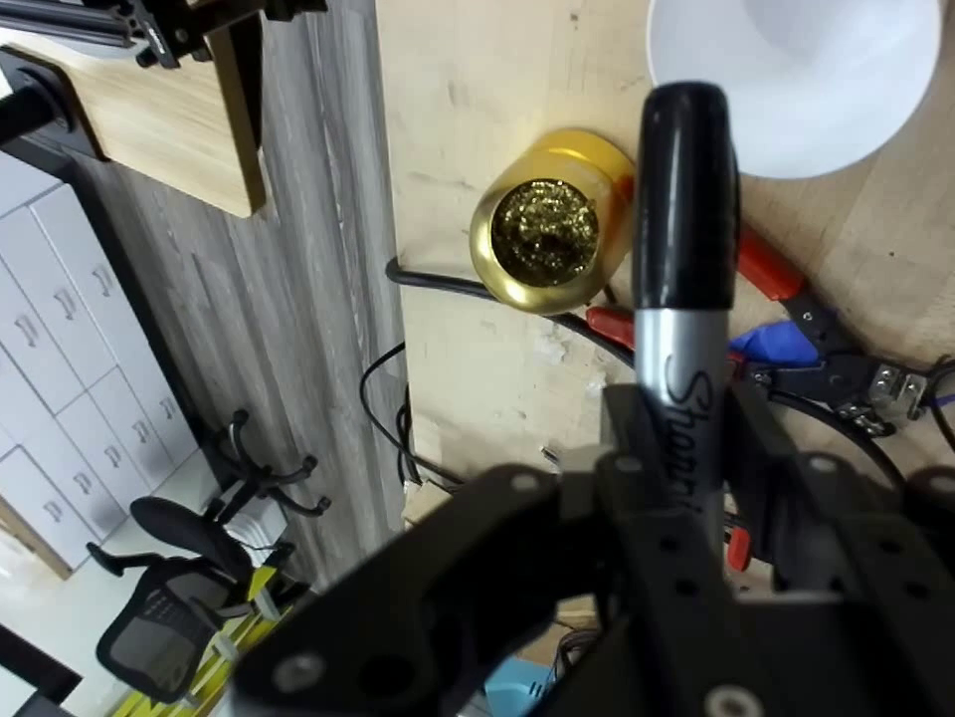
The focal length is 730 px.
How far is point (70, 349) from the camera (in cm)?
288.0
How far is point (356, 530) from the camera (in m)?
3.885
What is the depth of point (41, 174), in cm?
245.5
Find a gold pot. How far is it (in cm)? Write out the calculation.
Location: (551, 227)
Opposite edges: (501, 301), (611, 143)
Size in pixels = √((611 − 501)² + (301 − 143)²) = 193 px
Physical size ≈ 8.5 cm
Depth = focal length × physical size ÷ size in pixels = 730 × 8.5 ÷ 193 = 32.2 cm
